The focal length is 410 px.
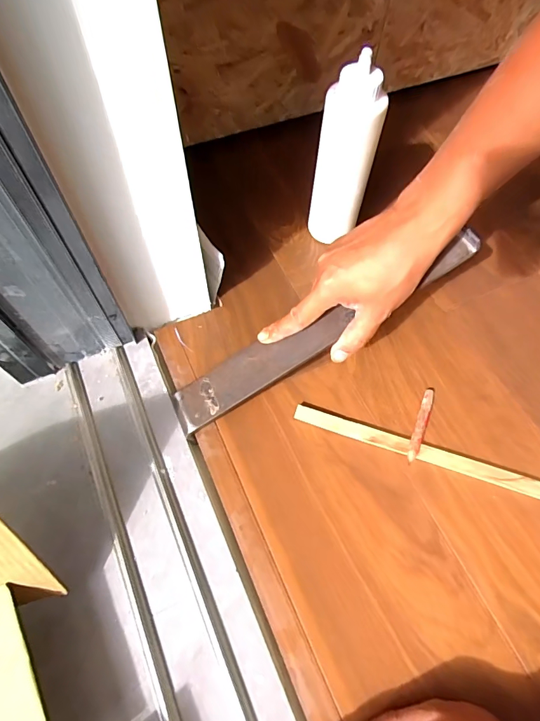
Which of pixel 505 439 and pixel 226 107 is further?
pixel 226 107

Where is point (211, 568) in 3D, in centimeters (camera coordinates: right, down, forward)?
(-5.2, 18.5, 36.8)

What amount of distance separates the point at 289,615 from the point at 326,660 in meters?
0.044

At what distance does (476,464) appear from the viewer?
0.409 meters

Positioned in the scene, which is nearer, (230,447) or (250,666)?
(250,666)

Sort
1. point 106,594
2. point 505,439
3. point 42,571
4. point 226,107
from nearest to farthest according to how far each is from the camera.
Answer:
point 42,571 → point 106,594 → point 505,439 → point 226,107

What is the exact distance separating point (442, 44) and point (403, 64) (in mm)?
68

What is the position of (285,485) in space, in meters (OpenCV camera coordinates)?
(0.015, 0.123, 0.405)

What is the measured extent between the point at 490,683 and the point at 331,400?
270mm

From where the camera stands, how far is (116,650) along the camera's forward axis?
34.7 cm

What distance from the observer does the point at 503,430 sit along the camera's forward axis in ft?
1.435

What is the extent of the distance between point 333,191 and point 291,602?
0.441 metres

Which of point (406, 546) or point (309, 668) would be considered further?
point (406, 546)

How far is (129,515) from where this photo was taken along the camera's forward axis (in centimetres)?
38.7

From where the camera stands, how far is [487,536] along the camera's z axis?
38.8 centimetres

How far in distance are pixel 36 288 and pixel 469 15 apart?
0.728 meters

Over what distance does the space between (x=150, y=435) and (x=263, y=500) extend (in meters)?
0.131

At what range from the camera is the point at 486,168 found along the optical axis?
1.031 feet

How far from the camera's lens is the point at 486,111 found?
31.5cm

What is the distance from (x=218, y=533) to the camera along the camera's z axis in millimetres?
383

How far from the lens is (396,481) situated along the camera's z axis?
15.98 inches

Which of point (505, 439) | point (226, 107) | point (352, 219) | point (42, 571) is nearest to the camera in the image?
point (42, 571)

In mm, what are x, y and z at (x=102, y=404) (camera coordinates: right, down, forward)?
(-176, 46, 434)
